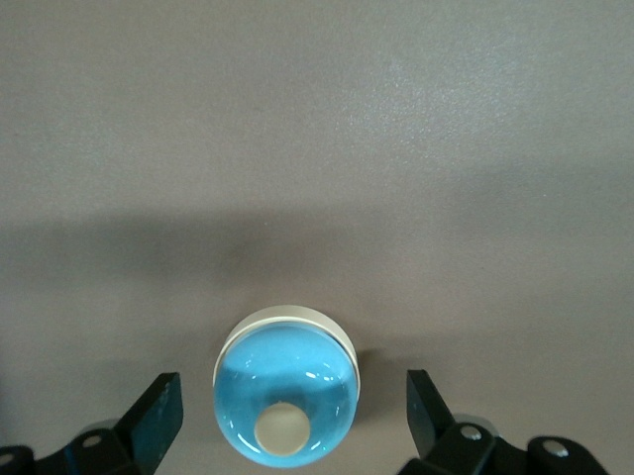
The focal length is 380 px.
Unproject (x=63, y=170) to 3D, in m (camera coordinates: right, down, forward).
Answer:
(-0.109, -0.029, 0.162)

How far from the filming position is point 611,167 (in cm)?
16.2

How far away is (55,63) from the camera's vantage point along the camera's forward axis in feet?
0.508

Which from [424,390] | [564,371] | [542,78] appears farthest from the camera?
[564,371]

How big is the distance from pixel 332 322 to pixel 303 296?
0.056ft

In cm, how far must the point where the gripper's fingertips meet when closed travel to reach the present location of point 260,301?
3.6

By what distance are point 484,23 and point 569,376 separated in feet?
0.528

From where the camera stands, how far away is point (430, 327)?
17.4 cm

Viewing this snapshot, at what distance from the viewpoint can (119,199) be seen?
164mm

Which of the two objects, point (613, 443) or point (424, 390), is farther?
point (613, 443)

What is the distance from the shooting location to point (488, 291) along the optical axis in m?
0.171

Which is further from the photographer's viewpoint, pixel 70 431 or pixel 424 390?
pixel 70 431

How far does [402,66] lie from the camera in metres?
0.156

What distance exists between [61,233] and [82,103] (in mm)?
56

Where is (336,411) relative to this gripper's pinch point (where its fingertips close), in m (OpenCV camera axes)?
(0.017, 0.005, -0.019)

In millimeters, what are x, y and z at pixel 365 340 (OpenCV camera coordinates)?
(21, 47, 175)

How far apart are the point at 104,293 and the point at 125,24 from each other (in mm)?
114

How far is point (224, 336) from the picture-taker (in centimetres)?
17.5

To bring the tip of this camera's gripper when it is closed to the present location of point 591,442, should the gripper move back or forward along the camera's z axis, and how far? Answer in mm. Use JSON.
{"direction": "forward", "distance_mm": 19}

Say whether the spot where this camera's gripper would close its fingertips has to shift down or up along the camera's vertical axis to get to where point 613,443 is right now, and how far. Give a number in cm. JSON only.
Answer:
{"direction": "down", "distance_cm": 3.9}

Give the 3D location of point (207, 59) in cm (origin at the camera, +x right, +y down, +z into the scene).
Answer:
(-4.5, -7.3, 15.5)

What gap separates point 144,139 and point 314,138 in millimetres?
71

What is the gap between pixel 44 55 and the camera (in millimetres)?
154

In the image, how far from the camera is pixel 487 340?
0.573ft

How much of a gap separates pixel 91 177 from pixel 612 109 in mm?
221

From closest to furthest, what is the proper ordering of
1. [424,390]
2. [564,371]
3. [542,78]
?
1. [424,390]
2. [542,78]
3. [564,371]
